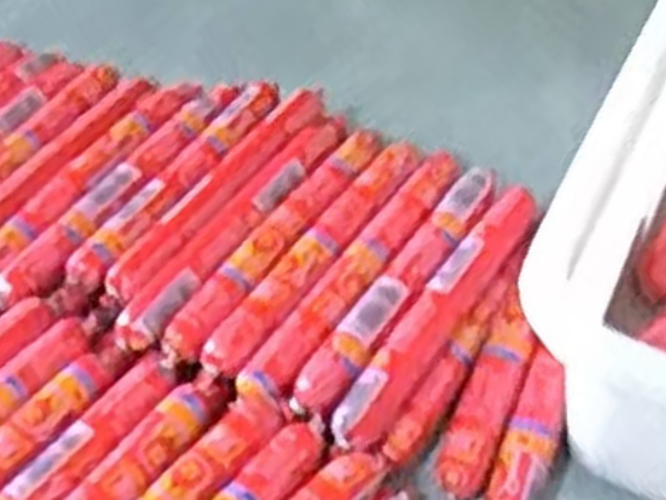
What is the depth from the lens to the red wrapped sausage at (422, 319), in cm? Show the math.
Edge pixels: (524, 188), (339, 447)
True size parallel to the image plane ~ 13.3 cm
Apparent size = sqrt((524 - 339)**2 + (447 - 188)**2) = 318 px
Focal length ~ 1140 px
Depth = focal length * true size / apparent size = 1140 * 13.3 / 318 = 47.7 cm
